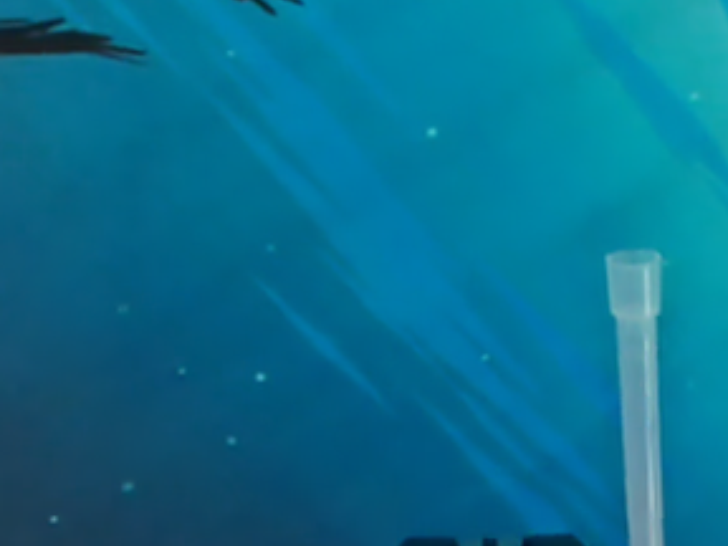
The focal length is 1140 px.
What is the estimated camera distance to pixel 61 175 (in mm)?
313

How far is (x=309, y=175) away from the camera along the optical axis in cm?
31.1

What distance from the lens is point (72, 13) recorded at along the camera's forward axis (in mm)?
301

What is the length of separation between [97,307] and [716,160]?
0.572 feet

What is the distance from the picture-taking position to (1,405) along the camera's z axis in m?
0.332

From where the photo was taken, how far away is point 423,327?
1.055ft

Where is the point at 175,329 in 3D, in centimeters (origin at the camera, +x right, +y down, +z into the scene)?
(-5.2, 1.6, 32.4)

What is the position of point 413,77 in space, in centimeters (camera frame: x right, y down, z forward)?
(1.3, -5.2, 30.2)

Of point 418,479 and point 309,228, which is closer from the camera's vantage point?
point 309,228

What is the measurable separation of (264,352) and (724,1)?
158 mm

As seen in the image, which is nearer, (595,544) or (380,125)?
(380,125)

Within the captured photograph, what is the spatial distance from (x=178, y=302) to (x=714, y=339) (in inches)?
5.95

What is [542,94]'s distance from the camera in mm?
302

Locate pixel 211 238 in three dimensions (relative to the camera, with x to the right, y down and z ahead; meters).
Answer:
(-0.041, -0.009, 0.317)

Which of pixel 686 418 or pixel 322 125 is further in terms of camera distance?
pixel 686 418

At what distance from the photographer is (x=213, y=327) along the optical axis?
1.062 feet

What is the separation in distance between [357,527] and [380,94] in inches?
5.02

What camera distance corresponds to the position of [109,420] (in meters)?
0.333

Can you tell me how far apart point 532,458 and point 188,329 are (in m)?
0.105

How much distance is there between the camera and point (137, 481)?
0.338 m

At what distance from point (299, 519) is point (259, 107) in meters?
0.121
